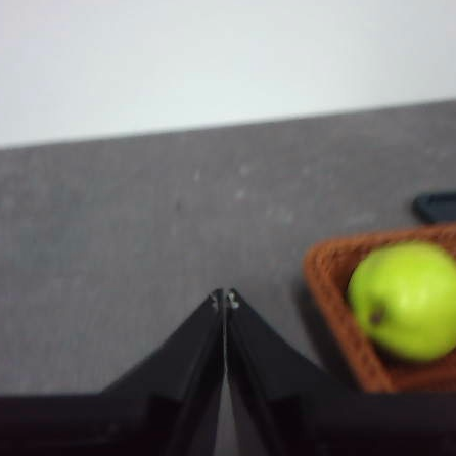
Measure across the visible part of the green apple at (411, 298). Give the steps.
Physical span: about 7.5 cm
Opposite edges: (377, 344), (446, 253)
Span in the image = sqrt((446 - 377)^2 + (344 - 253)^2) = 114 px
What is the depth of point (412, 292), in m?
0.268
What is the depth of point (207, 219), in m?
0.513
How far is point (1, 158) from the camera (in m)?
0.710
